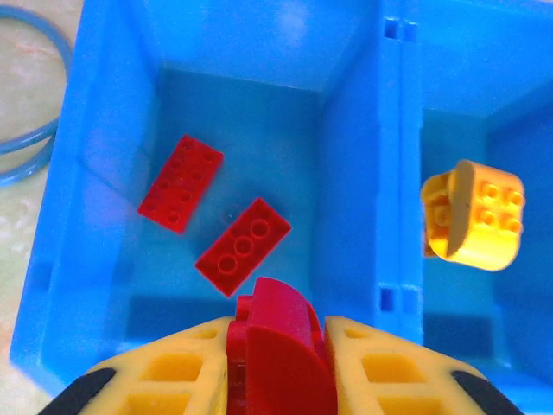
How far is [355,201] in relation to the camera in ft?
0.60

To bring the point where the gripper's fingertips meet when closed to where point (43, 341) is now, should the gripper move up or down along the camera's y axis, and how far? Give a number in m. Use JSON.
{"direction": "down", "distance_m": 0.021}

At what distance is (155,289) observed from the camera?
236mm

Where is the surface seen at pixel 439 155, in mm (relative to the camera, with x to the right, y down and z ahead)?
(138, -44, 287)

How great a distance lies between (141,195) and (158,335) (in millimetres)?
96

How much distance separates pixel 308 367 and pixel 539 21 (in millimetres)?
237

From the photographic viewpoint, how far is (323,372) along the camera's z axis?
0.224 ft

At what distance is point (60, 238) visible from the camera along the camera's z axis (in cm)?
13.3

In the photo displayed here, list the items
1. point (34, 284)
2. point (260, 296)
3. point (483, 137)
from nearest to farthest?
point (260, 296) < point (34, 284) < point (483, 137)

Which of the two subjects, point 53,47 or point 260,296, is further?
point 53,47

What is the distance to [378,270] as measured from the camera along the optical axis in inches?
5.93

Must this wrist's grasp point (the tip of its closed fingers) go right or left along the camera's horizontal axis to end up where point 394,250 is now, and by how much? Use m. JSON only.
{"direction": "right", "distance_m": 0.052}

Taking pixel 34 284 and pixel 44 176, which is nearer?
pixel 34 284

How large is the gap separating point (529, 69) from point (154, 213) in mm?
275

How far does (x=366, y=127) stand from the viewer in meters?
0.18

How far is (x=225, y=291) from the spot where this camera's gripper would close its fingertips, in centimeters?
13.4

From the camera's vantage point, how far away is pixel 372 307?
0.15 meters

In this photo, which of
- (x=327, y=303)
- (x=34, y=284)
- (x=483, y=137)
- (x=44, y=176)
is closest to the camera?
(x=34, y=284)

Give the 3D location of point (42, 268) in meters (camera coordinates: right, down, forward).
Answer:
(-0.090, 0.024, 0.130)

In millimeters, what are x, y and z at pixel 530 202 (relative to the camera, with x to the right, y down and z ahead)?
(189, -3, 250)

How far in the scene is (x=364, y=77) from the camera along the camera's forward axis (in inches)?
7.42

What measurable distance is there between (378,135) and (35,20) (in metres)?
0.27

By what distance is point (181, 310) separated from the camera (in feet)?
0.78

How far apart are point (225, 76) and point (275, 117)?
51mm

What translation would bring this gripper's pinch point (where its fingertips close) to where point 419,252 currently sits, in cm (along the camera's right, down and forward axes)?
(6.4, -0.9, 5.9)

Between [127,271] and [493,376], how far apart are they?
260mm

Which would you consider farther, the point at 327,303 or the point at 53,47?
the point at 53,47
